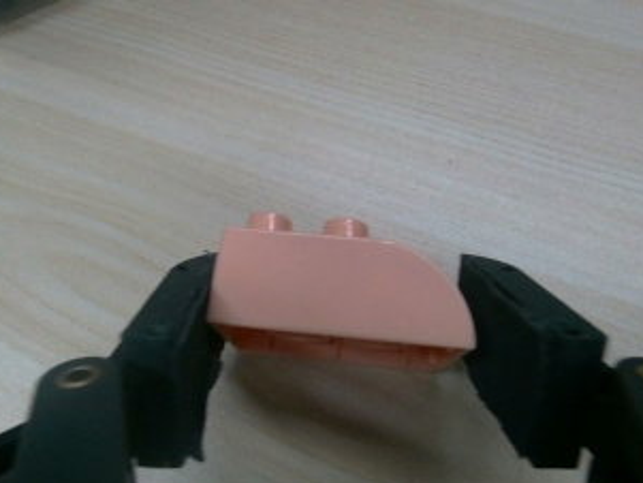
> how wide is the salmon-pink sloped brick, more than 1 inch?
Yes
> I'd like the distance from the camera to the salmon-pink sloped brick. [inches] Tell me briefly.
Around 3.1 inches.
